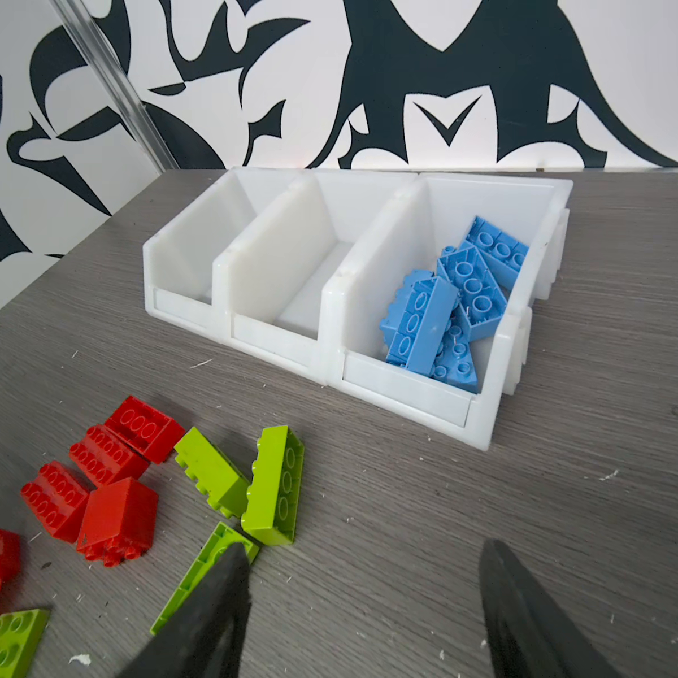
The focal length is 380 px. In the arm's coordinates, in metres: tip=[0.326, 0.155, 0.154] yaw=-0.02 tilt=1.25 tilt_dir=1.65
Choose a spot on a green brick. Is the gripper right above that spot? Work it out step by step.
Green brick: at (268, 521)
Where the gripper would land: (439, 648)
Offset right in the picture ≈ -0.089 m
Offset up in the picture ≈ 0.056 m
Picture right, in the arm's axes = (cos(yaw), sin(yaw)) = (cos(-0.02), sin(-0.02)) = (1.000, -0.020)
Picture up, in the arm's axes = (-sin(yaw), cos(yaw)) = (0.020, 1.000)
Move = offset right * picture right + offset up * picture up = -0.089 * (1.000, -0.020) + 0.056 * (0.020, 1.000) = (-0.088, 0.058) m
New position = tip + move = (0.326, 0.155) + (-0.088, 0.058) = (0.238, 0.213) m
Distance to move = sqrt((-0.088)^2 + 0.058^2) = 0.105 m
Lined up (within 0.02 m)? 0.105 >= 0.02, so no
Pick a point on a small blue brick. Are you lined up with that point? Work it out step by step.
Small blue brick: at (389, 323)
Where the gripper would land: (439, 648)
Offset right in the picture ≈ -0.009 m
Offset up in the picture ≈ 0.183 m
Picture right, in the arm's axes = (cos(yaw), sin(yaw)) = (cos(-0.02), sin(-0.02)) = (1.000, -0.020)
Picture up, in the arm's axes = (-sin(yaw), cos(yaw)) = (0.020, 1.000)
Move = offset right * picture right + offset up * picture up = -0.009 * (1.000, -0.020) + 0.183 * (0.020, 1.000) = (-0.005, 0.183) m
New position = tip + move = (0.326, 0.155) + (-0.005, 0.183) = (0.321, 0.338) m
Distance to move = sqrt((-0.005)^2 + 0.183^2) = 0.183 m
Lined up (within 0.02 m)? 0.183 >= 0.02, so no
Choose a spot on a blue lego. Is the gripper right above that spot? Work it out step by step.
Blue lego: at (502, 250)
Where the gripper would land: (439, 648)
Offset right in the picture ≈ 0.089 m
Offset up in the picture ≈ 0.236 m
Picture right, in the arm's axes = (cos(yaw), sin(yaw)) = (cos(-0.02), sin(-0.02)) = (1.000, -0.020)
Picture up, in the arm's axes = (-sin(yaw), cos(yaw)) = (0.020, 1.000)
Move = offset right * picture right + offset up * picture up = 0.089 * (1.000, -0.020) + 0.236 * (0.020, 1.000) = (0.094, 0.234) m
New position = tip + move = (0.326, 0.155) + (0.094, 0.234) = (0.420, 0.389) m
Distance to move = sqrt(0.094^2 + 0.234^2) = 0.252 m
Lined up (within 0.02 m)? 0.252 >= 0.02, so no
